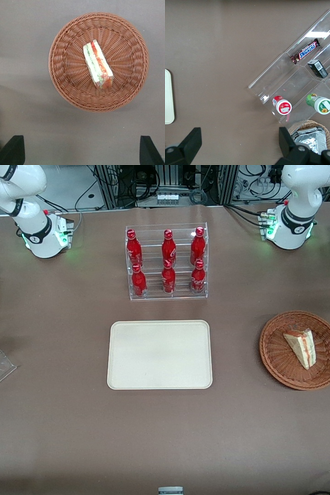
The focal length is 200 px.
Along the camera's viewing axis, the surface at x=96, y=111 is 60.5 centimeters out.
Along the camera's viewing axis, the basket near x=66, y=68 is 62.9 centimeters out.
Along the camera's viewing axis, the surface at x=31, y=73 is 65.4 centimeters out.
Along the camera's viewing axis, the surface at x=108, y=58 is 61.0 centimeters out.
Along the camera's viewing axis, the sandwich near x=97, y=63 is 53.3 centimeters out.
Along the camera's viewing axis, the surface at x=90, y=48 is 57.5 centimeters out.
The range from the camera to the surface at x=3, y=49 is 64.3 centimeters.
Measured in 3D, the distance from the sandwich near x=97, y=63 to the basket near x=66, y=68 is 13.2 centimeters.
